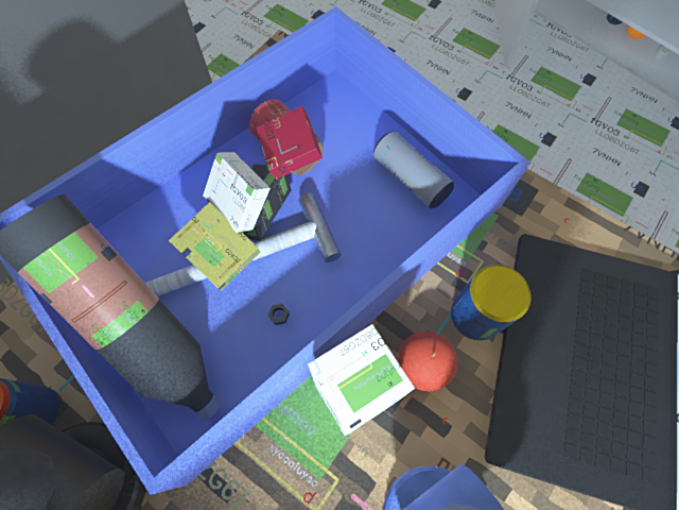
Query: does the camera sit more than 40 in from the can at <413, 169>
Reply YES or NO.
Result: NO.
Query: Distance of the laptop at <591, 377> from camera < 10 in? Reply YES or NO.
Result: NO.
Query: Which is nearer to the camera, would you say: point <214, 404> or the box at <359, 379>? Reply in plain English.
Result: The box at <359, 379> is the nearer one.
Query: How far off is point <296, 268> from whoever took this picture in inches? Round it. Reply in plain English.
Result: Around 26 in.
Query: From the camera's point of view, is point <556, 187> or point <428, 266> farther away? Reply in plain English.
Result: Point <556, 187>, I'd say.
